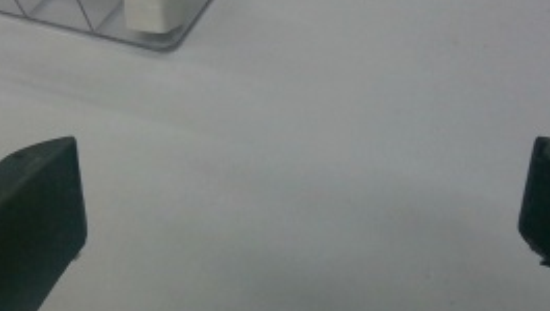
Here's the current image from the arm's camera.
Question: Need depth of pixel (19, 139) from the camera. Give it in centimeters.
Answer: 17.7 centimeters.

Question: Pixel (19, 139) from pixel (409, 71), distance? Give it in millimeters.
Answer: 163 millimeters.

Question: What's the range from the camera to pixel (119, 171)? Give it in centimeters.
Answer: 16.8 centimeters.

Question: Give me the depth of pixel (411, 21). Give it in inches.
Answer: 8.2 inches.

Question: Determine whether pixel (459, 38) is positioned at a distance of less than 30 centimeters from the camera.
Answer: Yes.

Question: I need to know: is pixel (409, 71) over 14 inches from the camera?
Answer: No.

